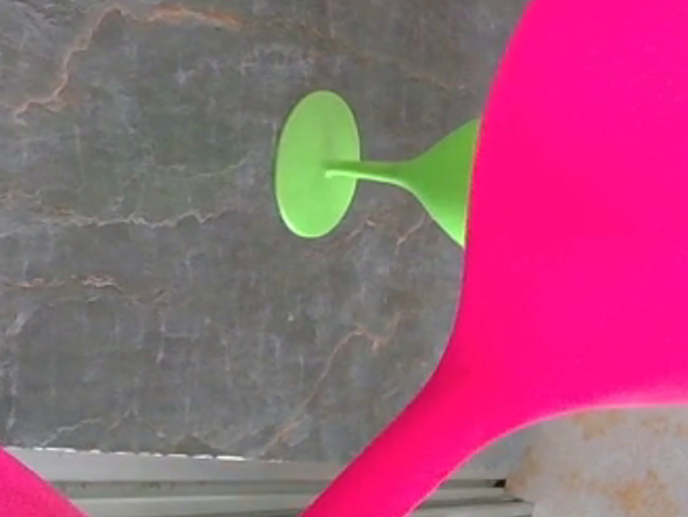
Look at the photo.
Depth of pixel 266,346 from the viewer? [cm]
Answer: 42 centimetres
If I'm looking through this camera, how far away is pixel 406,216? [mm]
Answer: 519 millimetres
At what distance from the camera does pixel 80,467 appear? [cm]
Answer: 34 centimetres
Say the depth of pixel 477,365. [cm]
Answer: 10 centimetres
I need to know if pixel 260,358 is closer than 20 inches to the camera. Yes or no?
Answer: yes
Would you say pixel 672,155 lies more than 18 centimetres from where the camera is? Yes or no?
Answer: no
